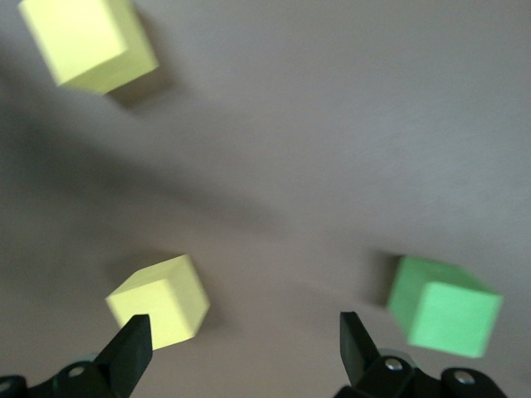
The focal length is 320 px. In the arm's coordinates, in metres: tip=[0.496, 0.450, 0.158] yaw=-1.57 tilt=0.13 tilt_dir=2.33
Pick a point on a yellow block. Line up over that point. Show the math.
Yellow block: pixel (164, 290)
Spot straight below the gripper: (270, 227)
Gap right in the image ≈ -0.085 m
Gap up in the image ≈ -0.039 m
Image right, in the arm's axes = (cos(yaw), sin(yaw)) = (cos(-1.57), sin(-1.57)) = (0.001, -1.000)
Image up, in the arm's axes = (-sin(yaw), cos(yaw)) = (1.000, 0.001)
Move = gap right × image right + gap up × image up = -0.085 × (0.001, -1.000) + (-0.039) × (1.000, 0.001) = (-0.039, 0.085) m
Goal = tip + move = (0.496, 0.450) + (-0.039, 0.085) = (0.457, 0.535) m
Length of the move = √((-0.039)² + 0.085²) = 0.094 m
Lined up already (within 0.02 m)? 0.094 ≥ 0.02, so no
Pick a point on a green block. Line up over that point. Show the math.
Green block: pixel (445, 310)
Spot straight below the gripper: (270, 227)
Gap right in the image ≈ 0.151 m
Gap up in the image ≈ -0.054 m
Image right, in the arm's axes = (cos(yaw), sin(yaw)) = (cos(-1.57), sin(-1.57)) = (0.001, -1.000)
Image up, in the arm's axes = (-sin(yaw), cos(yaw)) = (1.000, 0.001)
Move = gap right × image right + gap up × image up = 0.151 × (0.001, -1.000) + (-0.054) × (1.000, 0.001) = (-0.054, -0.151) m
Goal = tip + move = (0.496, 0.450) + (-0.054, -0.151) = (0.442, 0.299) m
Length of the move = √((-0.054)² + (-0.151)²) = 0.160 m
Lined up already (within 0.02 m)? 0.160 ≥ 0.02, so no
